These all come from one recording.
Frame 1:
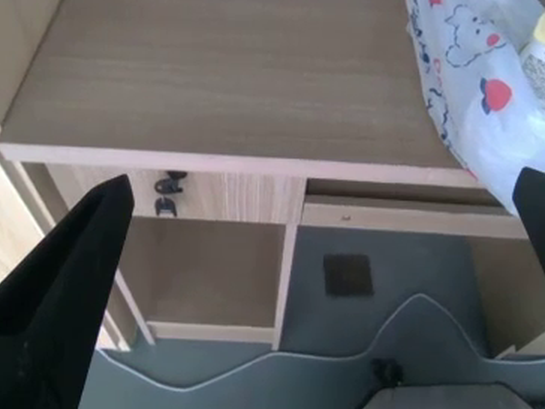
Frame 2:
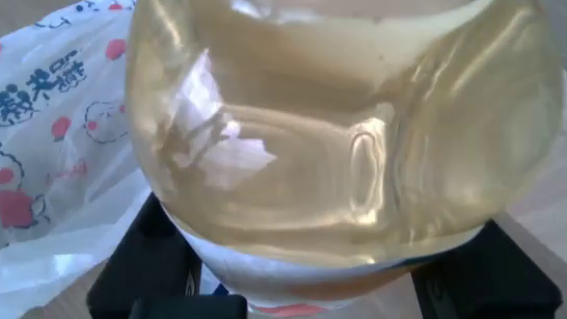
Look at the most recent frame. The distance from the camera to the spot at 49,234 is 33.0 centimeters.
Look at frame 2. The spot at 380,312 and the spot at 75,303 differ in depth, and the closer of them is the spot at 75,303.
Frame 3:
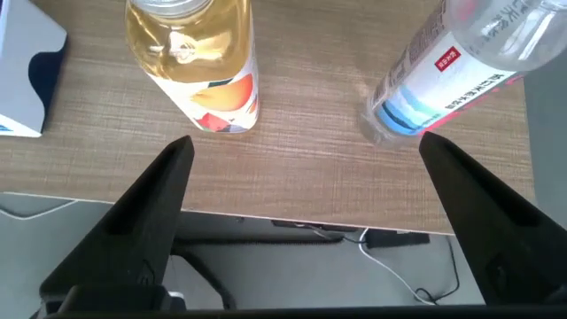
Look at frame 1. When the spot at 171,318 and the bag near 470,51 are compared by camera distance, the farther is the spot at 171,318.
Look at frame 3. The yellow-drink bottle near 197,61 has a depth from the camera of 13.9 centimeters.
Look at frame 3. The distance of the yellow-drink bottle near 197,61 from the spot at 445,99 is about 13.9 centimeters.
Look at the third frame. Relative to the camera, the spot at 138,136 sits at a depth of 28.4 centimeters.
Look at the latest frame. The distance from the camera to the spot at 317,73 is 30.2 centimeters.
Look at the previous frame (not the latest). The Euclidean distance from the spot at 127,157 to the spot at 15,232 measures 12.9 centimeters.
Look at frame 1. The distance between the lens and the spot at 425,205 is 59.9 centimeters.
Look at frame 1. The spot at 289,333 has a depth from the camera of 115.1 centimeters.
